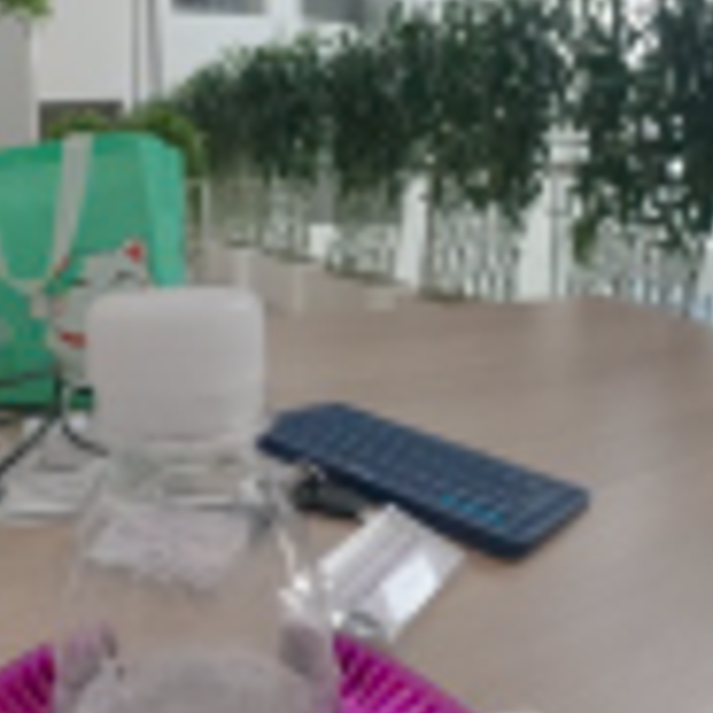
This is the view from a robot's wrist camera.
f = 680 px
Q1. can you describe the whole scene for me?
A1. a light brown table holds a dark keyboard, a shiny silvery packet and a see-through container with a white top, with something magenta at the bottom edge. a green bag with a pale strap stands on the left. behind the table there are leafy green plants, a pale railing and a white building.

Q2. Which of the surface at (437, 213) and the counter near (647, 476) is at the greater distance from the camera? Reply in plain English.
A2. The surface at (437, 213) is the more distant one.

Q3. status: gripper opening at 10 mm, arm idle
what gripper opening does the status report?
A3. it reports 10 mm.

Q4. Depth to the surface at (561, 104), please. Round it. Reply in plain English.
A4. Estimated at 9 ft.

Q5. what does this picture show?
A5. a blurry view of a table with a dark blue keyboard, a clear container with a white top, a green bag and part of a bright magenta slatted item.

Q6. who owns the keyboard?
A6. i can't tell who owns it from a photo.

